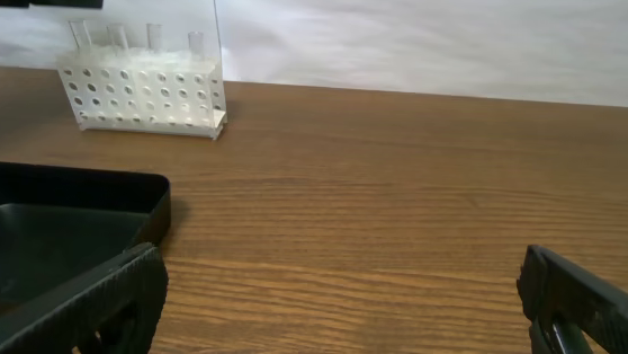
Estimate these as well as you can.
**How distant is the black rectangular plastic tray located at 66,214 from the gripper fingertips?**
Something like 34.6 centimetres.

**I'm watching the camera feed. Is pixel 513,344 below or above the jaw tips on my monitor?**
Pixel 513,344 appears below the jaw tips in the camera image.

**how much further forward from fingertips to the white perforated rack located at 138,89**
About 32.0 centimetres.

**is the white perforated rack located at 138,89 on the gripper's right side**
No.

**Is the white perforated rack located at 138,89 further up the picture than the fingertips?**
Yes.

